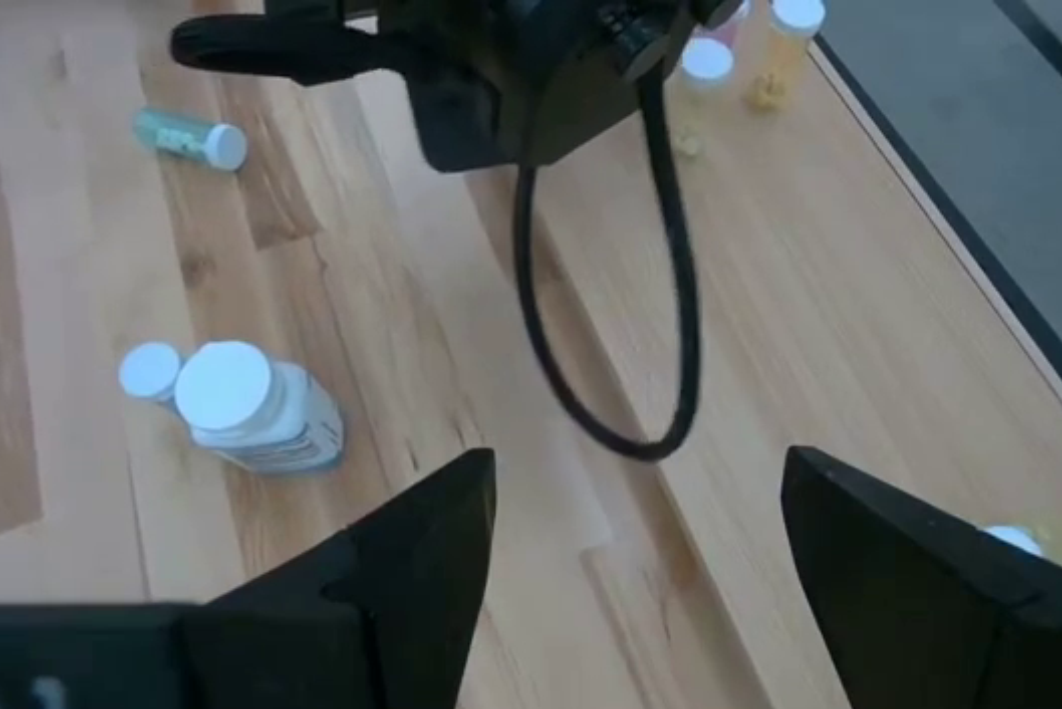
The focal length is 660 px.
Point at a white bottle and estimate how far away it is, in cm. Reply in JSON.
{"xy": [255, 404], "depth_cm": 26.4}
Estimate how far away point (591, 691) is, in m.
0.303
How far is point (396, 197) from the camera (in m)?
0.405
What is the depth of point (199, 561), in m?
0.319
